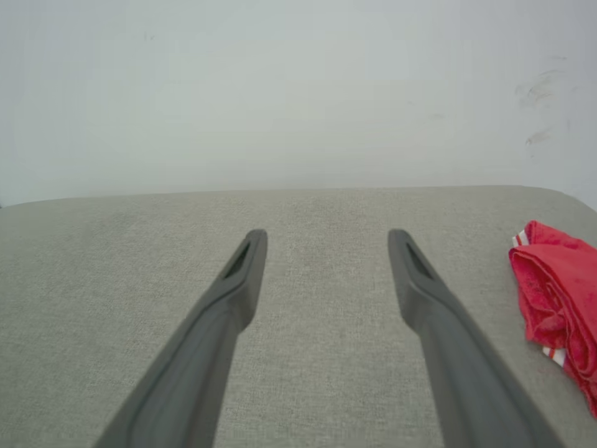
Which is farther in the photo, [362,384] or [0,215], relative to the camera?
[0,215]

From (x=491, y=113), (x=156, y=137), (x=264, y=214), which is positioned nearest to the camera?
(x=264, y=214)

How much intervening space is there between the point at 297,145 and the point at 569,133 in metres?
0.558

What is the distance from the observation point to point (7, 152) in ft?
2.738

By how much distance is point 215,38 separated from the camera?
58.7cm

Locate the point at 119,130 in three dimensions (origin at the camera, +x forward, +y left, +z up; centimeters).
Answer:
(73.1, 41.6, 21.8)

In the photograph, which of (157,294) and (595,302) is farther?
(157,294)

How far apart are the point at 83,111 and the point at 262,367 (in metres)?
0.764

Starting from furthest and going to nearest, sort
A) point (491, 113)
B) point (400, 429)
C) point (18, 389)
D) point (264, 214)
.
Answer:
point (491, 113), point (264, 214), point (18, 389), point (400, 429)

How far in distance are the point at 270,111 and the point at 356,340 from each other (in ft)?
1.720

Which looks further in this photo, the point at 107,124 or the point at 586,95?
the point at 107,124

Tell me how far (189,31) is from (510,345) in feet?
2.309

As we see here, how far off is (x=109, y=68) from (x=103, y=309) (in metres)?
0.569

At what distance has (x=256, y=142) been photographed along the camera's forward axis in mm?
683

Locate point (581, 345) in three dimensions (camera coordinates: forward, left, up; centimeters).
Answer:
(19.5, -20.1, -8.7)

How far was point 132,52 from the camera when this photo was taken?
2.065 feet

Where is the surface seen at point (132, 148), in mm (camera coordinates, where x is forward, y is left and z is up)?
(751, 396, 181)

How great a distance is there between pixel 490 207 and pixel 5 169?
3.887 ft

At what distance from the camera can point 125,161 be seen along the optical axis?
2.540 feet

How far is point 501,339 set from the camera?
238mm

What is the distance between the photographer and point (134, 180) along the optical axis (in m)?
0.801

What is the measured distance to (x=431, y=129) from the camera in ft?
1.974

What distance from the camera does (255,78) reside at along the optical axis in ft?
2.008
